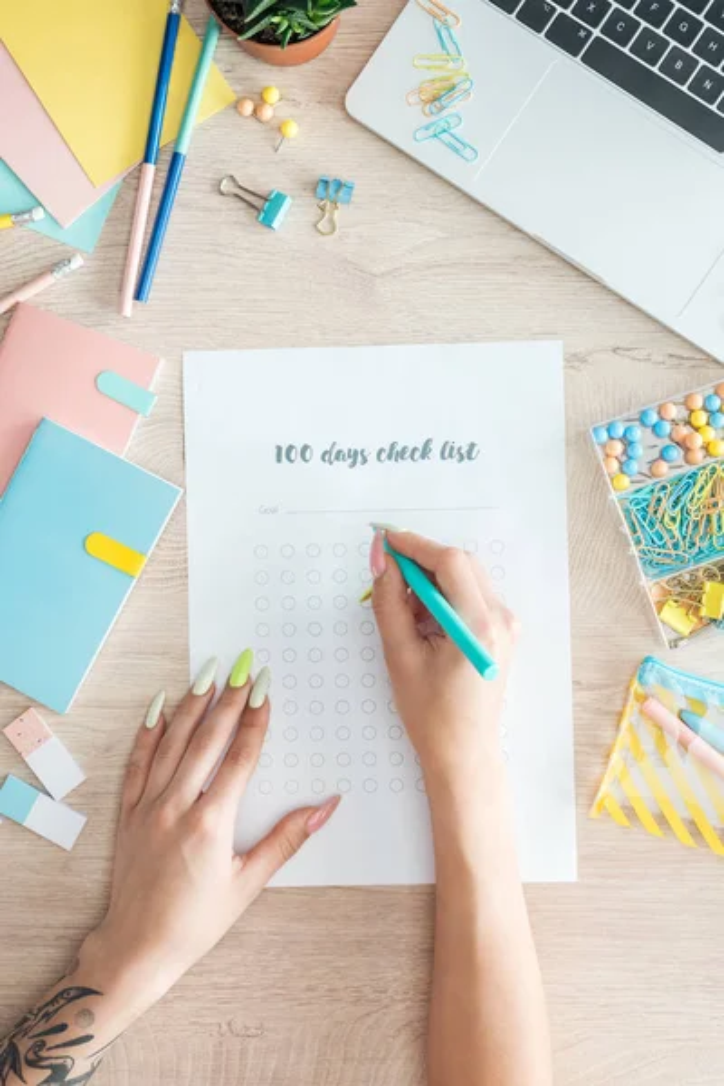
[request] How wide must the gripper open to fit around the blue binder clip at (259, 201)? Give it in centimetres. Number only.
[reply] 2.0
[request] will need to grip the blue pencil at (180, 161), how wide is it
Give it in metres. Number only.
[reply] 0.006
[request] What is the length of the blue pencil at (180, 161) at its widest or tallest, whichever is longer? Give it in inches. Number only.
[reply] 6.2
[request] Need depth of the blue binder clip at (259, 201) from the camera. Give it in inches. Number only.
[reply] 30.1
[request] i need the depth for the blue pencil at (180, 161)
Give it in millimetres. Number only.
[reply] 756
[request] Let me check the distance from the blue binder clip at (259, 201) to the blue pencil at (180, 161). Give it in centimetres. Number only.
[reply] 4.8
